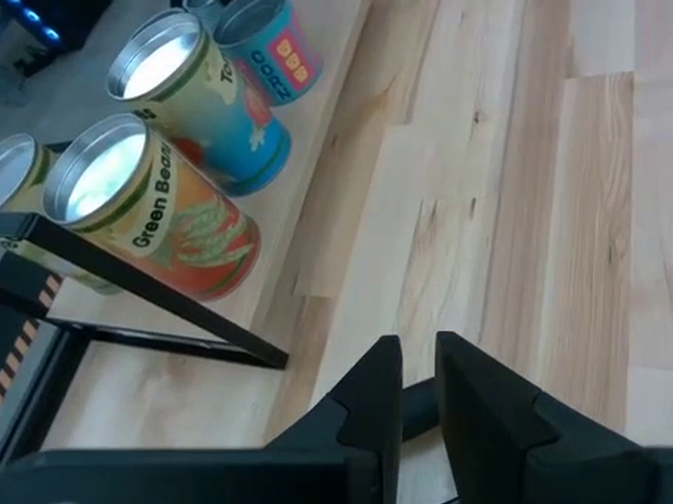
Give the depth of the small salmon can @ 259,37 relative to the camera. Tell me briefly. Roughly 326 mm.
Work out how far the gripper fingertips are from the tall can @ 0,186. Tell me briefly. Close to 290 mm.
Identify whether the small salmon can @ 259,37 is left or right of the gripper in the image. Tell me briefly. It's left for the small salmon can @ 259,37.
vertical offset, wrist-cam image, gripper line to the small salmon can @ 259,37
Tell me briefly. Jog 94 mm up.
